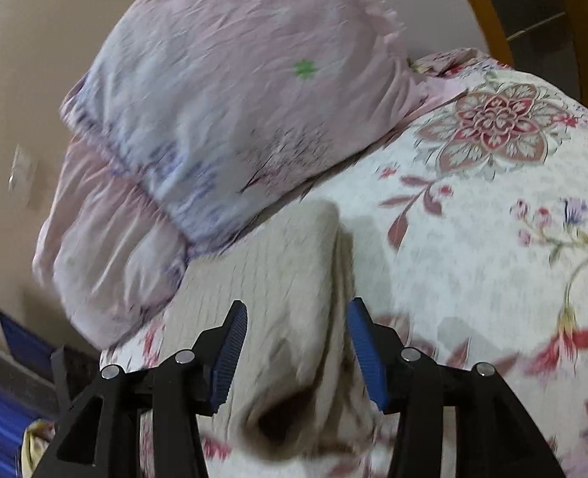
Need to know the nearer one: point (272, 56) or point (421, 119).
A) point (421, 119)
B) point (272, 56)

B

I want to know how far point (392, 180) is from the camera.
A) 6.4 cm
B) 3.2 cm
C) 12.7 cm
D) 25.1 cm

D

point (325, 15) further than 9.3 cm from cam
A) Yes
B) No

A

Determine whether point (332, 351) is positioned at a distance of less than 27 cm from the camera.
A) Yes
B) No

A

Which one is more distant from the lens: point (200, 188) or point (259, 416)?
A) point (200, 188)
B) point (259, 416)

A

